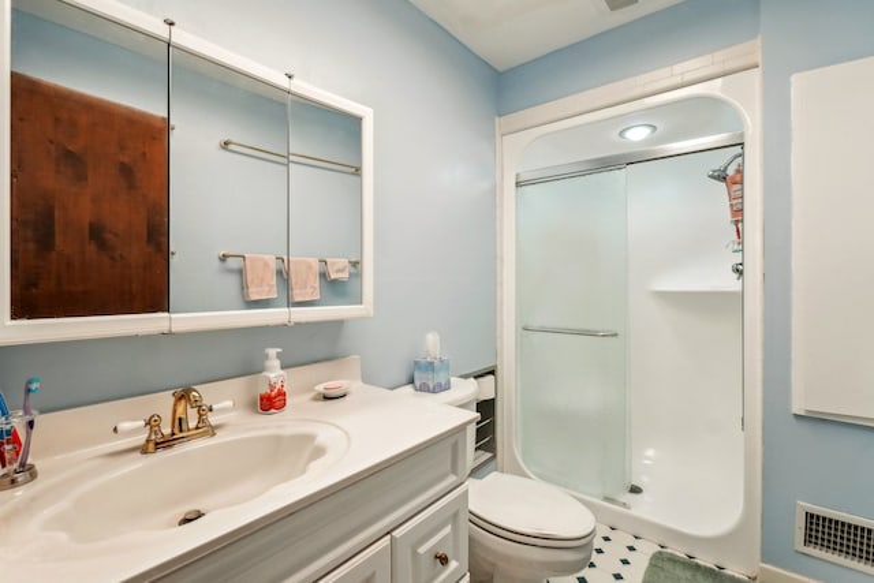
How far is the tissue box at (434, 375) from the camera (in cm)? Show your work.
Opposite edges: (413, 375), (450, 375)
Actual span: about 14.3 cm
Span in the image = 450 - 413 = 37 px
Focal length: about 390 px
Distance = focal length * actual span / span in the image = 390 * 14.3 / 37 = 150.7 cm
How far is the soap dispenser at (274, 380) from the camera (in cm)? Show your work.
Opposite edges: (272, 347), (272, 413)
Actual span: about 17.5 cm
Span in the image = 413 - 347 = 66 px
Distance = focal length * actual span / span in the image = 390 * 17.5 / 66 = 103.4 cm
